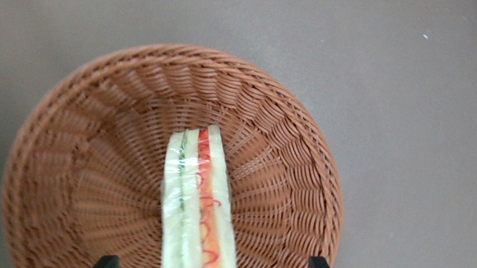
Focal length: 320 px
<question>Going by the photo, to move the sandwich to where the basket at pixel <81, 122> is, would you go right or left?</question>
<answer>Left.</answer>
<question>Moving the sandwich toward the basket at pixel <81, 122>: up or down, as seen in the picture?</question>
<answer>Up.</answer>
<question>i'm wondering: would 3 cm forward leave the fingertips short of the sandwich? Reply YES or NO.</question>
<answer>YES.</answer>
